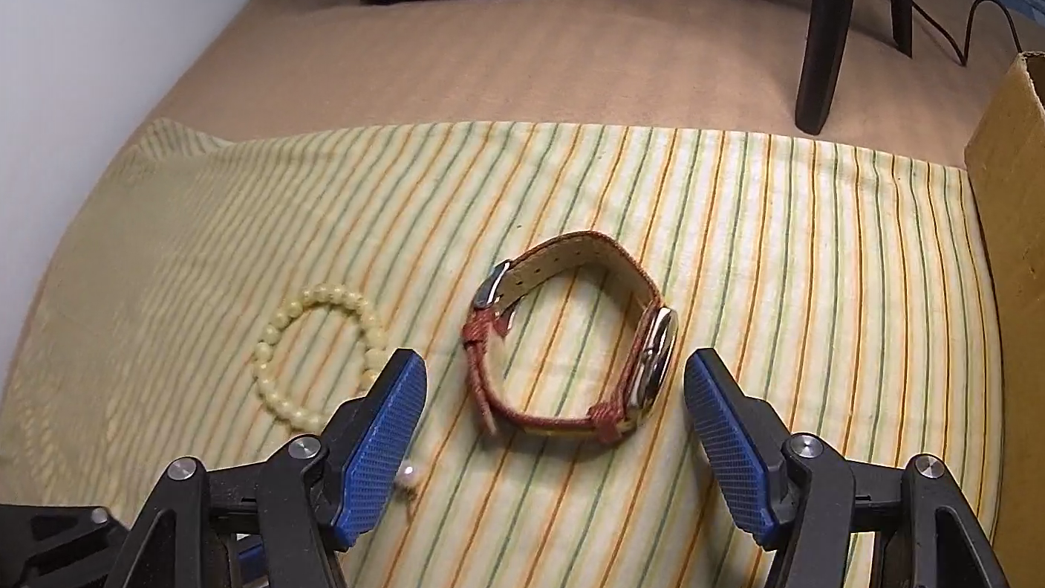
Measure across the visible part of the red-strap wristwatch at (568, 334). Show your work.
Physical span ≈ 5.5 cm
Endpoints: (465, 326), (674, 343)
Apparent span = √((674 - 465)² + (343 - 326)²) = 210 px
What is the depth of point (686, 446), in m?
0.109
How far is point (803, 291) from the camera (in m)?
0.127
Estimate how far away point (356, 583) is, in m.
0.095
